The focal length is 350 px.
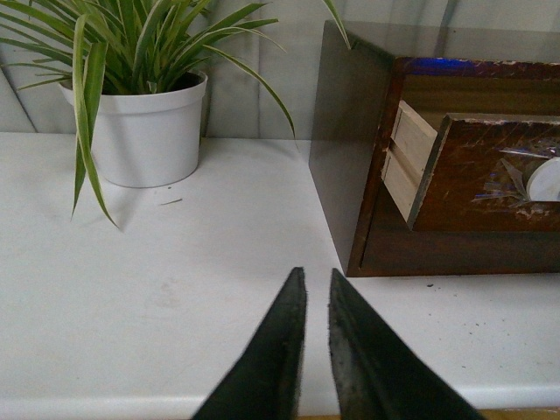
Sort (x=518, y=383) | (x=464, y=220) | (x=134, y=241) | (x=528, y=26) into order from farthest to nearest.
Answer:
(x=528, y=26) > (x=134, y=241) > (x=518, y=383) > (x=464, y=220)

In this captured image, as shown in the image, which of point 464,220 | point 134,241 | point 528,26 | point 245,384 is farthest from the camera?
point 528,26

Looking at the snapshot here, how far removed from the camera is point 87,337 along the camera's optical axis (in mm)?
261

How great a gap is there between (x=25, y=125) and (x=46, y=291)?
0.408 meters

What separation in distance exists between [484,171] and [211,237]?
0.270 meters

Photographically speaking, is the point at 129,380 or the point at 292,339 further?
the point at 129,380

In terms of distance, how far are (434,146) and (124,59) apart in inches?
12.95

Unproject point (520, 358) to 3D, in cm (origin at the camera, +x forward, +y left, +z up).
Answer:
(27.2, -18.9, -11.3)

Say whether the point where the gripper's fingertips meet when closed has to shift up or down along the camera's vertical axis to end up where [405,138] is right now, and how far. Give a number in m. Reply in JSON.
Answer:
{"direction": "up", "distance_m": 0.068}

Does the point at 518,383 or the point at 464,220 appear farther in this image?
the point at 518,383

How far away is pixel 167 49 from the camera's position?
15.18 inches

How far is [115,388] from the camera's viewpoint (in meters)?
0.230

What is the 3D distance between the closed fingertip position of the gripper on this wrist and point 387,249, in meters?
0.224

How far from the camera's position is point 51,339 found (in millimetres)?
258

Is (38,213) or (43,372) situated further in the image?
(38,213)

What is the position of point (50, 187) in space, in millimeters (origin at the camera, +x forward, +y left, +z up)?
(437, 290, 34)

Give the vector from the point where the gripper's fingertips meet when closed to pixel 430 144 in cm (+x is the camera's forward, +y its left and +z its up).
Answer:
(9.0, -7.2, 5.7)

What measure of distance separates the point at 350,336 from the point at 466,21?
0.579m

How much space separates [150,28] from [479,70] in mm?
277

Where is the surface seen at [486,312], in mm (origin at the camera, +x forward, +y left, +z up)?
(309, -184, -87)

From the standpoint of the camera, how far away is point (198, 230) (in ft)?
1.274

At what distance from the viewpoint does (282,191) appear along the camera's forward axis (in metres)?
0.478

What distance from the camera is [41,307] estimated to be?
0.926 feet

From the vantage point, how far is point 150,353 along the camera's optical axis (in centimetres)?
25.3

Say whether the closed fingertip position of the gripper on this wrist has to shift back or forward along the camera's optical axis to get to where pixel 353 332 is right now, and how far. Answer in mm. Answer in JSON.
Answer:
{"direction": "back", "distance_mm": 27}

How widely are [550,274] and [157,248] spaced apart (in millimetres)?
406

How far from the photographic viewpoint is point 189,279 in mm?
320
